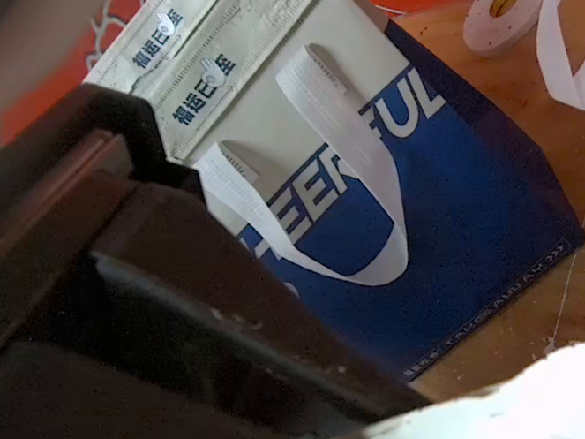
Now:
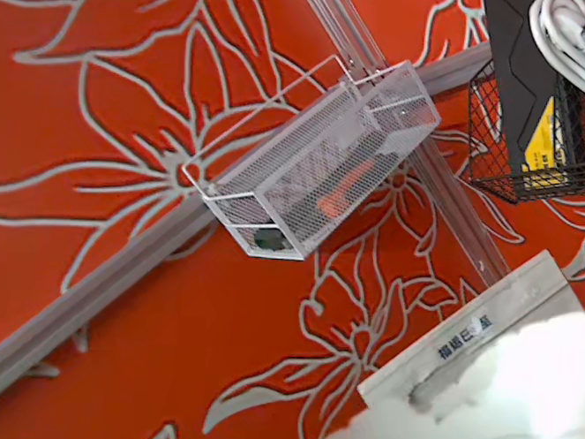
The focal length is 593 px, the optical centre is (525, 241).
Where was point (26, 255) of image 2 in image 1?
out of view
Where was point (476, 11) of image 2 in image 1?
out of view
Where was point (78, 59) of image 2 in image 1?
out of view
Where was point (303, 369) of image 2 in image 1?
hidden
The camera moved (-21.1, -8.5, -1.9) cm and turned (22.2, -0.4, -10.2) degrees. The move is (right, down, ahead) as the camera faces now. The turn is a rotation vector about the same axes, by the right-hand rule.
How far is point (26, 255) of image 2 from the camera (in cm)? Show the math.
In image 1: out of view, so can't triangulate
Estimated depth ≈ 58.4 cm
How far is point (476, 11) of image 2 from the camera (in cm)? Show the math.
In image 1: out of view, so can't triangulate
Estimated depth ≈ 69.5 cm
